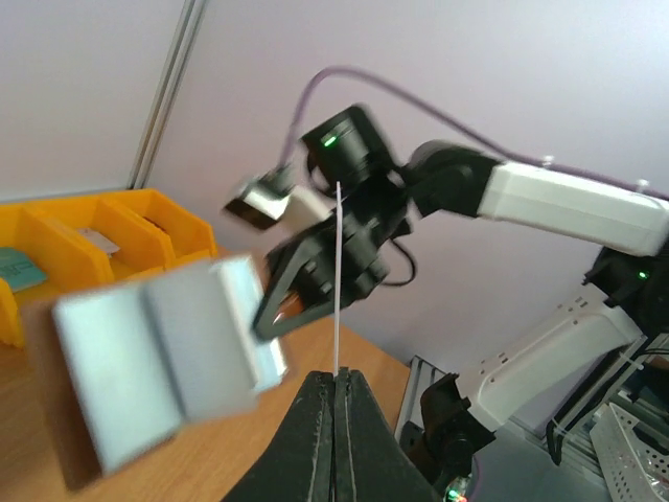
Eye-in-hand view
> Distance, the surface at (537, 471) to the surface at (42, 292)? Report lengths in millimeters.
801 mm
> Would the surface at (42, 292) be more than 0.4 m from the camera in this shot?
yes
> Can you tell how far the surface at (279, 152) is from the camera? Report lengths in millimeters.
819 mm
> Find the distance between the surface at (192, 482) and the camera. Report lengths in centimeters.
40.7 cm
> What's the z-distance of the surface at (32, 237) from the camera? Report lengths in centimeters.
53.3 cm
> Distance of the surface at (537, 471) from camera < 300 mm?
no
